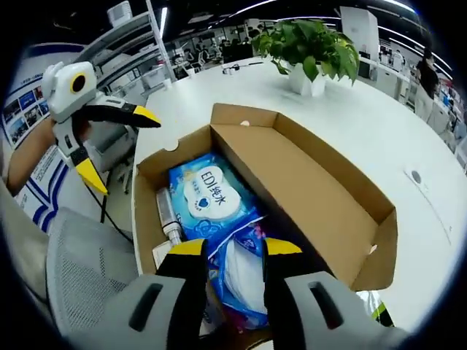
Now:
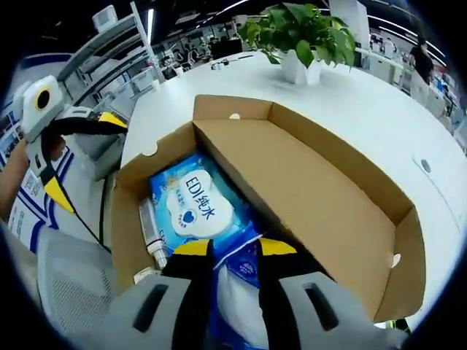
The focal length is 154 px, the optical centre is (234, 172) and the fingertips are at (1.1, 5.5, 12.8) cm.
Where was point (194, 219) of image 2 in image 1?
[208, 204]
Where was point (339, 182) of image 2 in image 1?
[328, 184]
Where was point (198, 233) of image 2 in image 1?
[211, 216]
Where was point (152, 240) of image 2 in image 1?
[168, 222]
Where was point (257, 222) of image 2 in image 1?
[260, 208]
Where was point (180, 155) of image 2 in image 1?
[197, 153]
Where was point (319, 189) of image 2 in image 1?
[310, 187]
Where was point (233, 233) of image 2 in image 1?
[239, 217]
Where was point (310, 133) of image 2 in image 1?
[308, 142]
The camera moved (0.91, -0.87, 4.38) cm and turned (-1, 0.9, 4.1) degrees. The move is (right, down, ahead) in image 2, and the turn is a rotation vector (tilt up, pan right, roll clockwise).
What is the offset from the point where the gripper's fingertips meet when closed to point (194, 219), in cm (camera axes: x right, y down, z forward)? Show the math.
In image 1: (208, 204)
Lens distortion: small
Corrected for the turn = (208, 204) rotated by (1, -0.9, -4.1) degrees = (208, 203)
Parallax in y = 203 - 219 = -16 px
Pixels from centre = 203 - 172 = 31 px
Depth = (focal length × move down - pixels from centre × move ahead) / parallax = (154 × (-0.87) - 31 × 4.38) / (-16) = (-133.98 - 135.78) / (-16) = -269.76 / (-16) = 16.9 cm
Right of the camera ≈ -4.6 cm
Down from the camera ≈ 5.4 cm
From the fingertips = (right, down, depth) - fingertips = (-4.6, 5.4, 16.9) - (1.1, 5.5, 12.8) = (-5.7, -0.1, 4.1) cm
Between the fingers? no
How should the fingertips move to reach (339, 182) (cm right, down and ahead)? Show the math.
In image 1: (328, 184)
Lens distortion: too large to triangulate
Depth ≈ 15.5 cm
Right of the camera ≈ 12.8 cm
Down from the camera ≈ 1.2 cm
From the fingertips = (right, down, depth) - fingertips = (12.8, 1.2, 15.5) - (1.1, 5.5, 12.8) = (11.7, -4.3, 2.7) cm
Between the fingers? no
